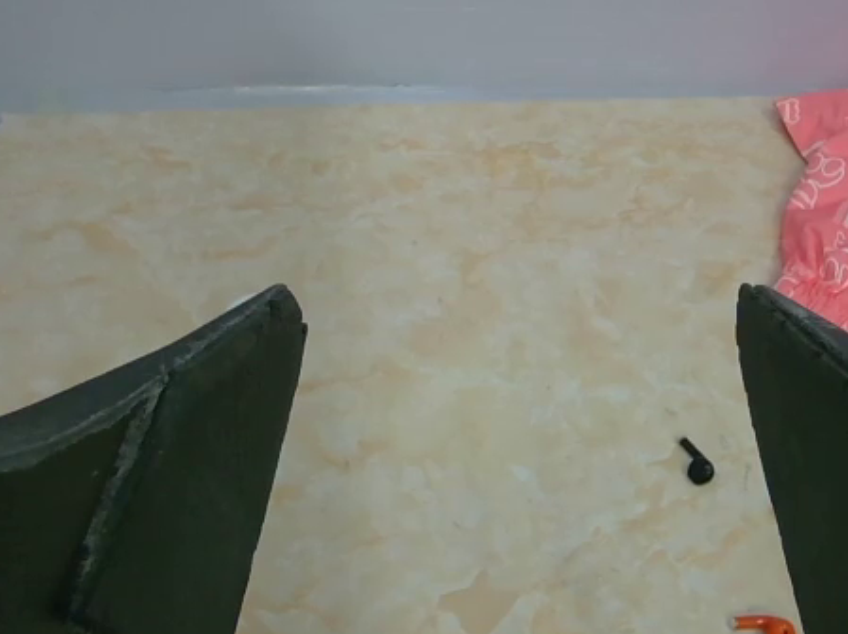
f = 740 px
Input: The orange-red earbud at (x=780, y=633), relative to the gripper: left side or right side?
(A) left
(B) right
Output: B
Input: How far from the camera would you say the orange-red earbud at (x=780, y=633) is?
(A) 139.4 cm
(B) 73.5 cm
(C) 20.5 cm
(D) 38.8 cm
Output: D
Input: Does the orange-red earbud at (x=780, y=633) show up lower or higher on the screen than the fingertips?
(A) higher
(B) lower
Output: B
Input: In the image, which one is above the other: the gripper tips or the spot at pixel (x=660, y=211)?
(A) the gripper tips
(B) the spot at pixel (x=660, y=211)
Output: B
